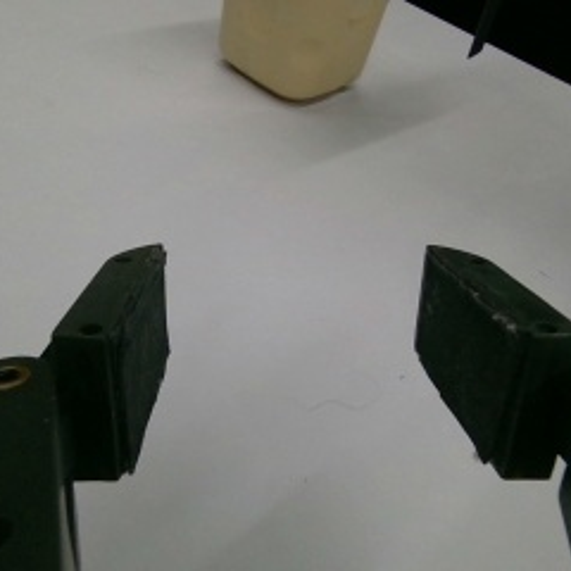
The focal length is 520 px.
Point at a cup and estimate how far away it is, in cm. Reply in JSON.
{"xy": [303, 48], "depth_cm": 30.1}
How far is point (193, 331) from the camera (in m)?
0.194
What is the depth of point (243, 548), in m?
0.145
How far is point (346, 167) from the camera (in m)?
0.294
